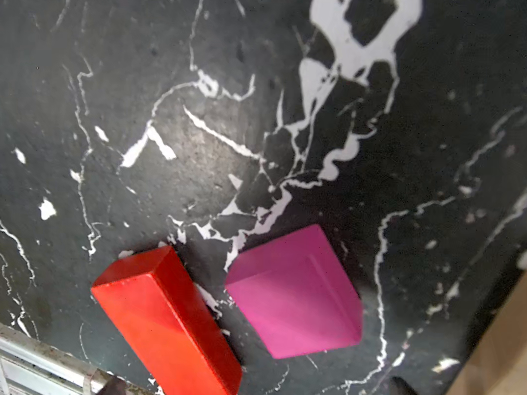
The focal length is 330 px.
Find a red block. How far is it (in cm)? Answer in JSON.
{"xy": [145, 291], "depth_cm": 10.7}
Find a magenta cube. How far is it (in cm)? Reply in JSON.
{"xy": [289, 287], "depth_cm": 8.9}
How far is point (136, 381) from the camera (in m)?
0.164
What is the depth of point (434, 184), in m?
0.081
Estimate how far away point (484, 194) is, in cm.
7.9
